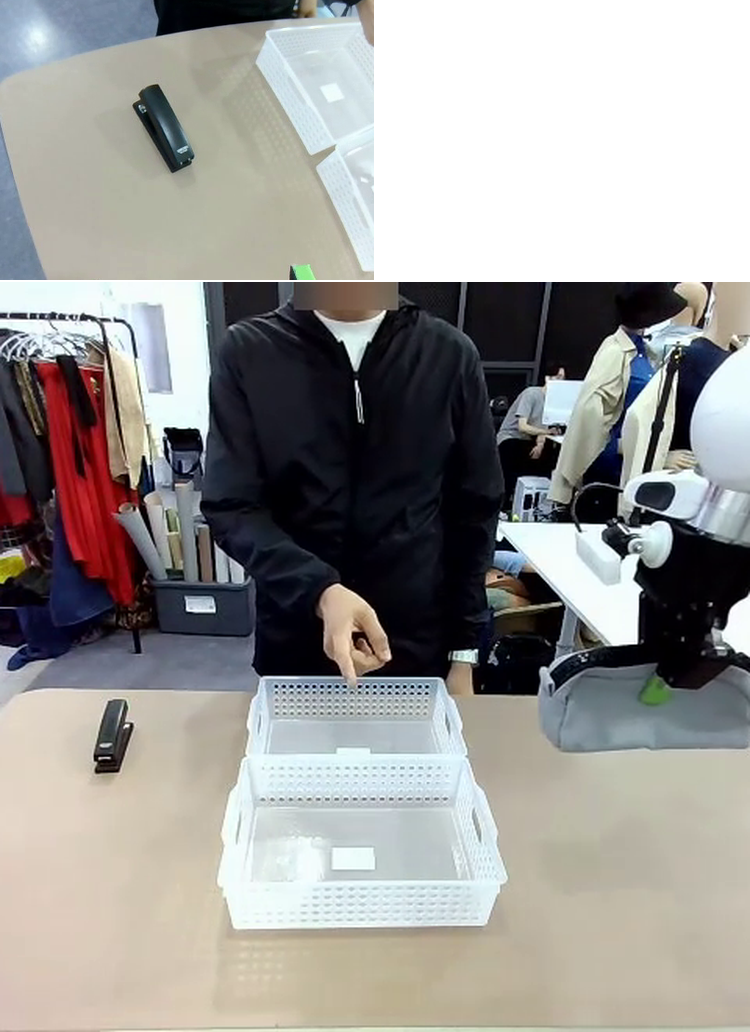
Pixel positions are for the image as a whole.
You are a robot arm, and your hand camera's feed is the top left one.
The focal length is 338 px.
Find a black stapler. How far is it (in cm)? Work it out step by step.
Location: (164, 127)
Edges: (141, 89), (186, 165)
Apparent size = sqrt((186 - 141)^2 + (165 - 89)^2) = 88 px
Real size: about 11.9 cm
Depth = focal length * real size / apparent size = 338 * 11.9 / 88 = 45.7 cm
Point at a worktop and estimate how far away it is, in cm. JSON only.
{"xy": [144, 238], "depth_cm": 43.5}
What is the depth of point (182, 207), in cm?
45.8
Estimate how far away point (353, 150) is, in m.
0.542
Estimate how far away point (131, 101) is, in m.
0.491
